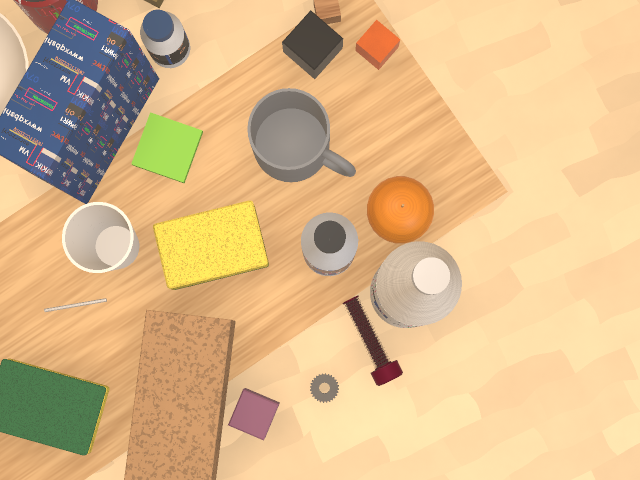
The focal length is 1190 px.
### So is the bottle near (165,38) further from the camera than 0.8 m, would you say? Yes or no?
yes

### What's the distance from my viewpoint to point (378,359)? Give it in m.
1.23

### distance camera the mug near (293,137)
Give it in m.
1.27

